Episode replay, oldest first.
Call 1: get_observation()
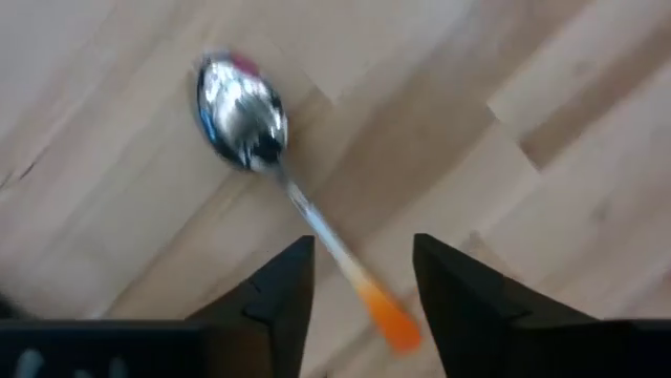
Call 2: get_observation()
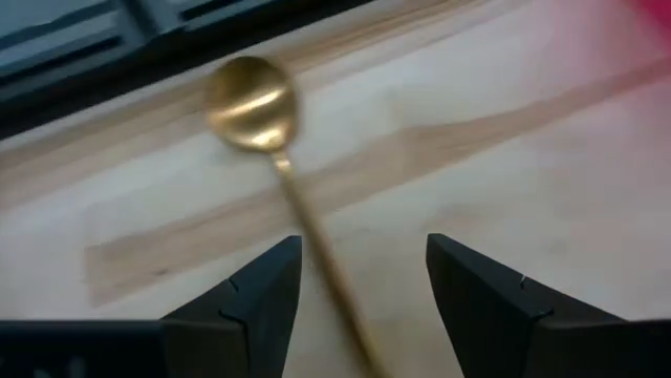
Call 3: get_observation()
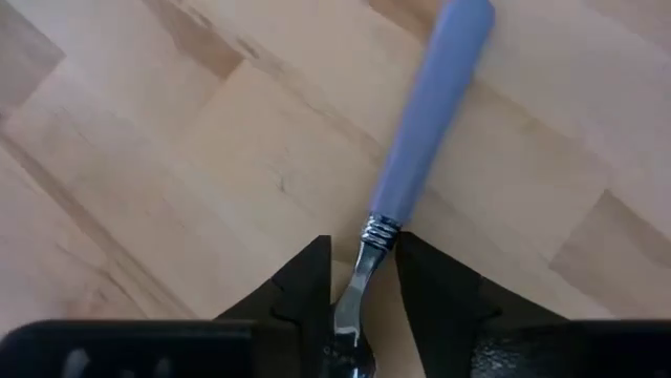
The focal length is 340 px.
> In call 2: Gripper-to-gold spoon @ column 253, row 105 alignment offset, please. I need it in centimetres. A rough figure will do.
left by 5; up by 4
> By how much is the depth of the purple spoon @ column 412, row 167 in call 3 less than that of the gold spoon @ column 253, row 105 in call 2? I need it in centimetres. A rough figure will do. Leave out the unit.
5
